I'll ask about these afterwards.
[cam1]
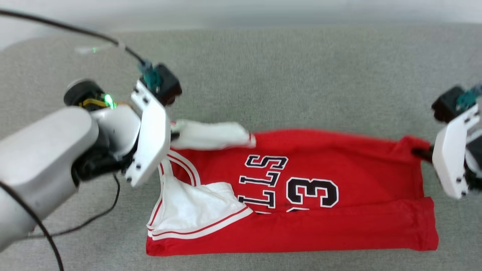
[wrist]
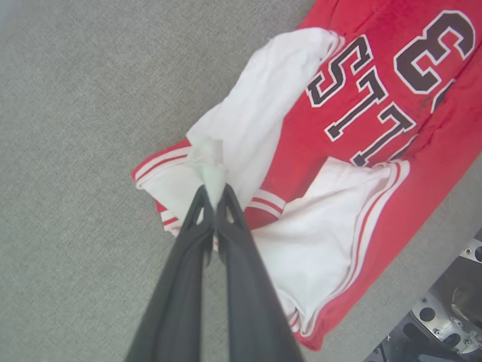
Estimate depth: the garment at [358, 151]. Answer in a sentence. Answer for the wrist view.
The z-distance from the camera to the garment at [358, 151] is 214 mm.

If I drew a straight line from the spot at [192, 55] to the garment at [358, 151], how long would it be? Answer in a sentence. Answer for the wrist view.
A string stretched from the spot at [192, 55] to the garment at [358, 151] would measure 168 mm.

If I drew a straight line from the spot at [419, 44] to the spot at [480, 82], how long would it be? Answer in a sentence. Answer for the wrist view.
From the spot at [419, 44] to the spot at [480, 82] it is 64 mm.

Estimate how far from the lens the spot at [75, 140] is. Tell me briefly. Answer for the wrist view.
The scene depth at the spot at [75, 140] is 216 mm.

